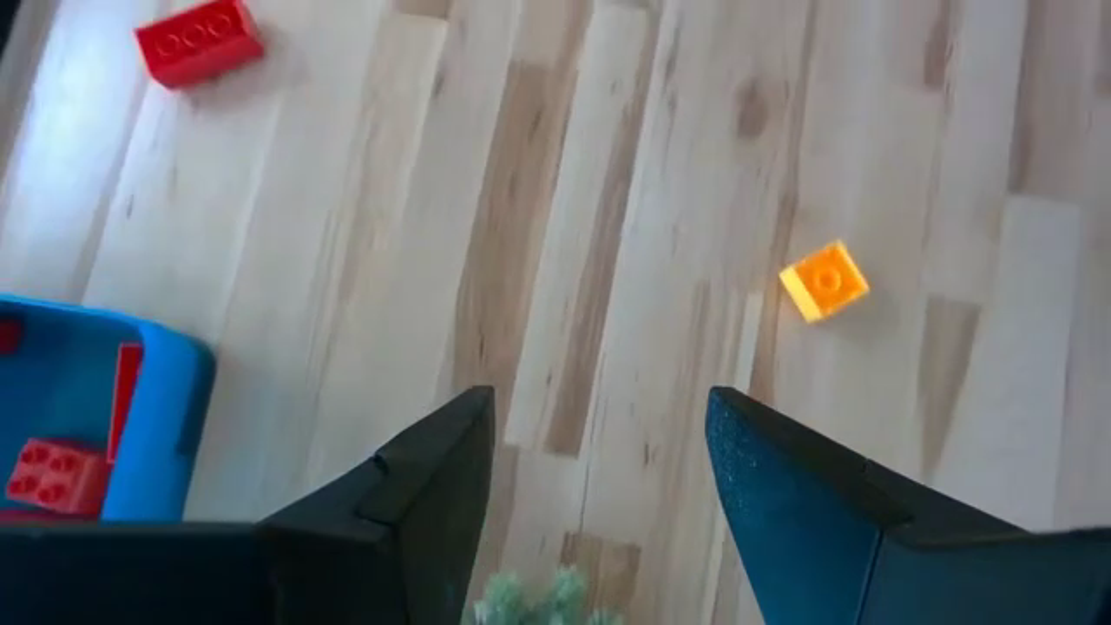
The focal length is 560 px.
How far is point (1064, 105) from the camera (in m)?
0.342
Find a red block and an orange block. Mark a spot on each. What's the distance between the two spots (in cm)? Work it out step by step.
Red block: pixel (59, 476), depth ≈ 30.1 cm
Orange block: pixel (823, 280), depth ≈ 31.5 cm
Difference in the image plane ≈ 43.2 cm
Depth difference = 31.5 - 30.1 = 1.4 cm
Total distance = √(difference in the image plane² + depth difference²) = √(43.2² + 1.4²) = 43.2 cm
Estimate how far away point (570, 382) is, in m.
0.326
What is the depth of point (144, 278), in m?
0.337
